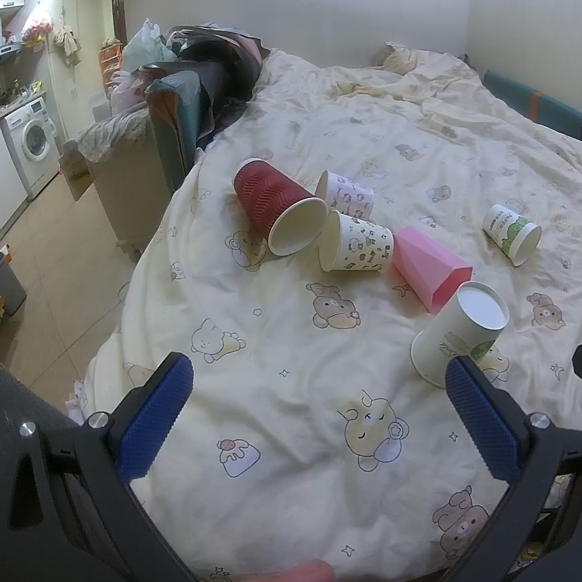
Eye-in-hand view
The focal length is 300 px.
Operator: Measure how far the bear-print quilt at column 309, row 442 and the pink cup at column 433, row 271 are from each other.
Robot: approx 20.6 cm
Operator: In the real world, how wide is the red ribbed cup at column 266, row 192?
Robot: I'd estimate 7.6 cm.
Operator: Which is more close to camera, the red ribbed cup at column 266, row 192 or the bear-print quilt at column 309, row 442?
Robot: The bear-print quilt is nearer.
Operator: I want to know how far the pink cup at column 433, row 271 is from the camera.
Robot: The camera is 29.7 cm from the pink cup at column 433, row 271.
